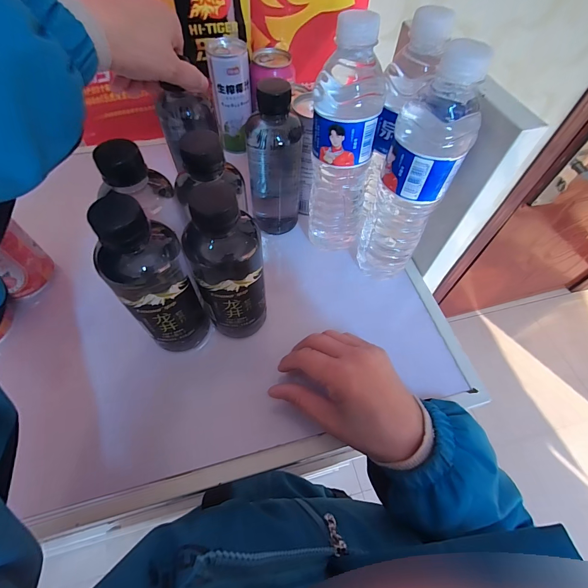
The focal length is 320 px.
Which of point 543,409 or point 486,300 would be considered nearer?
point 543,409

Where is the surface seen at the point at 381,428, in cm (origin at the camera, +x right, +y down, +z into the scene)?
(6.5, 10.0, 23.7)

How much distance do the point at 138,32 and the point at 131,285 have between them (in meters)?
0.192

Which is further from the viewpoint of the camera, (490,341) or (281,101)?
(490,341)

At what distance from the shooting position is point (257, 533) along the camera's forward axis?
22.3 centimetres

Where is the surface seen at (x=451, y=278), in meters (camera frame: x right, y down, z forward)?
(0.629, -0.062, 1.284)

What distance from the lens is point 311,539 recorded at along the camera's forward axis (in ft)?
0.691

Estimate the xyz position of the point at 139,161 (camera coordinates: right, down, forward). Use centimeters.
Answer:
(-11.7, -10.0, 24.2)

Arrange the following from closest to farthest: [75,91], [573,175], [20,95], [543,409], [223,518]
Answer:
[20,95], [75,91], [223,518], [573,175], [543,409]

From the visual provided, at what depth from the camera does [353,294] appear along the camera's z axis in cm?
39.1

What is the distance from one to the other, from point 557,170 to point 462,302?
94.5cm

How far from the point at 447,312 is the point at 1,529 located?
1947 millimetres

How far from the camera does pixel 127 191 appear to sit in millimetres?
247

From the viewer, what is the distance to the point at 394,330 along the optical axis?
36.0cm

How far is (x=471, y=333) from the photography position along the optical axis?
1.681 m

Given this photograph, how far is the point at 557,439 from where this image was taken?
137.7 cm

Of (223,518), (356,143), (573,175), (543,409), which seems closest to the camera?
(223,518)

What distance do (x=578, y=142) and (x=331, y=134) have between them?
935 mm

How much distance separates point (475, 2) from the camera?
0.506 meters

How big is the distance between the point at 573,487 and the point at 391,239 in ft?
5.630

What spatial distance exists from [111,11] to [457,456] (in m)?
0.419

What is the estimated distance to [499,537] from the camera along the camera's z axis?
16.4 cm

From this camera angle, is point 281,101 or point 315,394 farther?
point 281,101
